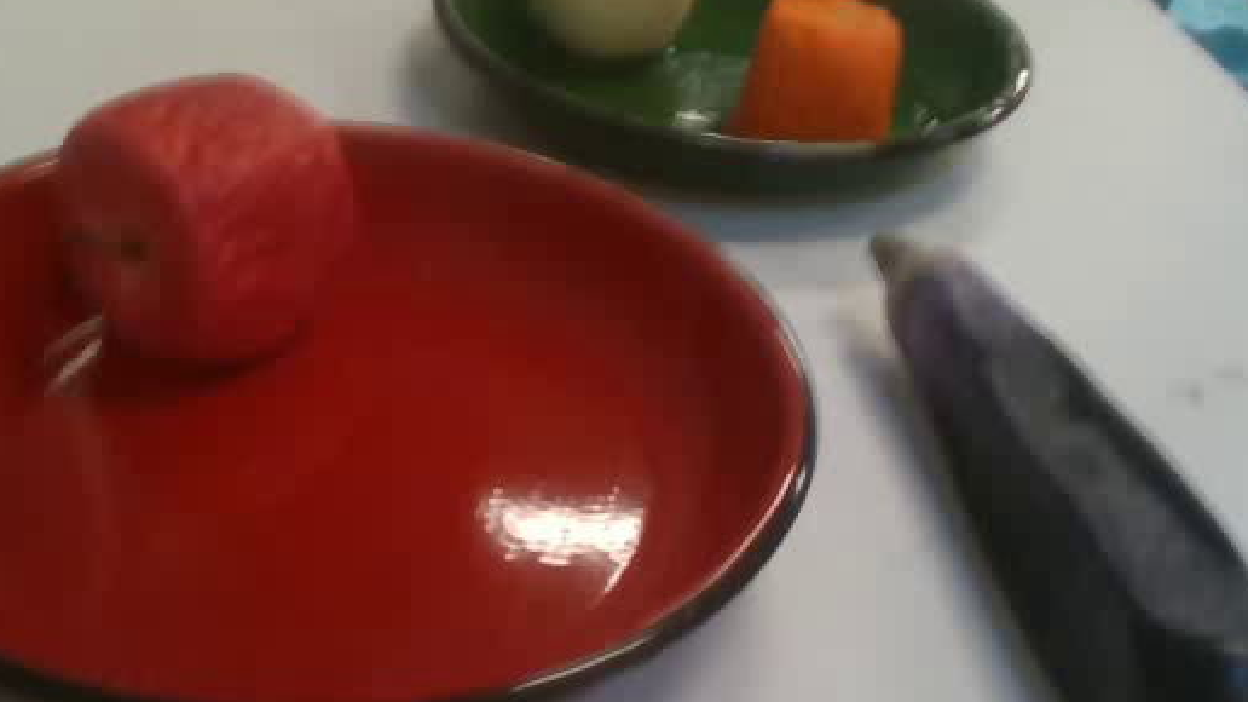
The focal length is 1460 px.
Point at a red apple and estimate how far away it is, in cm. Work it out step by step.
Pixel: (197, 216)
Opposite edges: (175, 80), (245, 360)
Apparent size = sqrt((245 - 175)^2 + (360 - 80)^2) = 289 px
Actual size: about 7.3 cm
Distance = focal length * actual size / apparent size = 1460 * 7.3 / 289 = 36.9 cm
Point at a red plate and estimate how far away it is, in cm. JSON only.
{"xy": [511, 577], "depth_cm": 35.2}
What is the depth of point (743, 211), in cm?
50.6
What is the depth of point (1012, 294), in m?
0.48
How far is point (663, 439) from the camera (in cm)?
39.3
